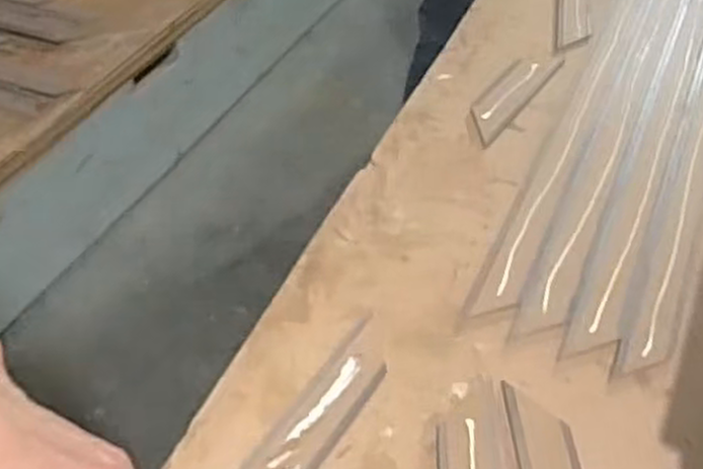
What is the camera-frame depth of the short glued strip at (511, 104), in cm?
90.2
